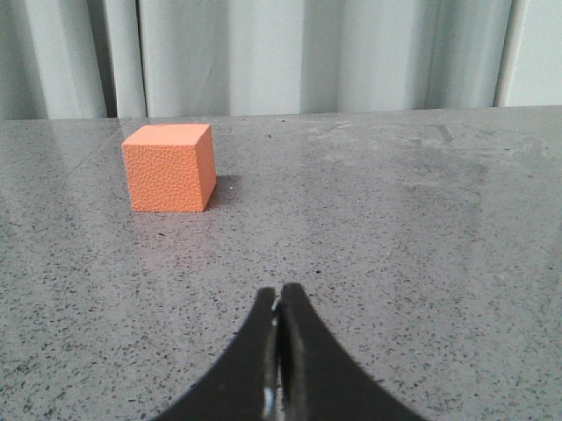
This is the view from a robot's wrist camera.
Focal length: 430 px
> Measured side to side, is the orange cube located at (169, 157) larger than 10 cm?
No.
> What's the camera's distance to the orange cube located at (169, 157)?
Roughly 34.3 cm.
